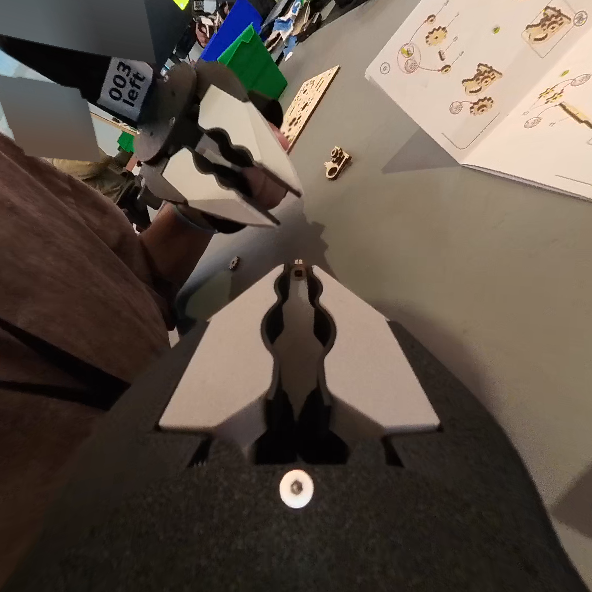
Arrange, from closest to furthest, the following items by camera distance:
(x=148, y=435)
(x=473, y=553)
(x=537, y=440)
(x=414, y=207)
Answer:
(x=473, y=553), (x=148, y=435), (x=537, y=440), (x=414, y=207)

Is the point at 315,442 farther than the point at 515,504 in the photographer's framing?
Yes

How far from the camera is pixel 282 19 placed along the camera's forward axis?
0.625 m

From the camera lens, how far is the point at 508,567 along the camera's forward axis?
0.040 m

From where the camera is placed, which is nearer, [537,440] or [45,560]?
[45,560]

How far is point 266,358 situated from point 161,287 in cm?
35.4

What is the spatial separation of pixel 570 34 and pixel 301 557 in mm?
283

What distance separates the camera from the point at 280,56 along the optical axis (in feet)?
2.200

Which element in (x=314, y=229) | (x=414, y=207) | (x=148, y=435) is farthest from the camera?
(x=314, y=229)

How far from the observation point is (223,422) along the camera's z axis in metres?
0.065

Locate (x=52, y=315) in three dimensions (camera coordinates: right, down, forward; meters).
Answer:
(-0.197, 0.016, 0.231)

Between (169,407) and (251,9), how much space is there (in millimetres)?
1103

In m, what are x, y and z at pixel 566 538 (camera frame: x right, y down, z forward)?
(0.093, 0.084, 0.094)

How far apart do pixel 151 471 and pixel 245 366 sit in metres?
0.031

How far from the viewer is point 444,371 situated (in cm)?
7.6

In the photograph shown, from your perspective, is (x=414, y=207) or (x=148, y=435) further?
(x=414, y=207)

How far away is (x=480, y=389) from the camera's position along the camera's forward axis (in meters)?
0.129

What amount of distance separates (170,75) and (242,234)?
0.691ft

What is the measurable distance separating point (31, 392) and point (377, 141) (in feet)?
1.148

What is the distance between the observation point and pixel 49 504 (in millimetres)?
178

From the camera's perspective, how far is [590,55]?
0.507 feet

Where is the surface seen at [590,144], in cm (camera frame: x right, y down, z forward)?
(14.8, -7.6, 13.7)

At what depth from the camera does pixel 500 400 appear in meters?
0.122
